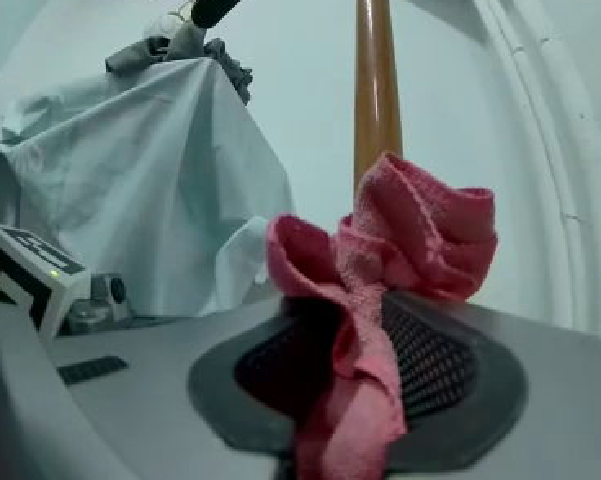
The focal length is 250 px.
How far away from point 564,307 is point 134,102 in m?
1.002

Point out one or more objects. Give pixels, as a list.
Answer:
- pole (374, 49)
- bunched cloth (400, 239)

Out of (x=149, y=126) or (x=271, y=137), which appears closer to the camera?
(x=149, y=126)

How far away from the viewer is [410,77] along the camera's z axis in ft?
2.511

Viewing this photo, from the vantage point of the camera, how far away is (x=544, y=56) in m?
0.312

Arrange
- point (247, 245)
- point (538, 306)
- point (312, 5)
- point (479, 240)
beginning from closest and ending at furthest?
point (479, 240)
point (247, 245)
point (538, 306)
point (312, 5)

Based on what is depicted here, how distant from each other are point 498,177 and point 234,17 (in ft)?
4.446

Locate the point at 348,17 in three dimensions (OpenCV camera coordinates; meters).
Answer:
(0.169, -0.987, 0.801)

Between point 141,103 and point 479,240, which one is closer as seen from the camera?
point 479,240

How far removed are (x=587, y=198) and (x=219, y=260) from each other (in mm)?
732

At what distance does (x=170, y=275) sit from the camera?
0.252 m

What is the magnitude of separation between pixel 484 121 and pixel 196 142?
3.323 feet

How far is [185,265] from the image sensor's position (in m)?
0.276

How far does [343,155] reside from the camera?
2.586ft

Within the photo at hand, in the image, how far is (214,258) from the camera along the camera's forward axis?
31.2cm

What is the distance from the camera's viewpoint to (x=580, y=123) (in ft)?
0.920

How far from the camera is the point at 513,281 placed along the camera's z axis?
69.7 cm

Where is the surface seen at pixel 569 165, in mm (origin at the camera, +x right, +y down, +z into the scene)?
(663, -142, 370)
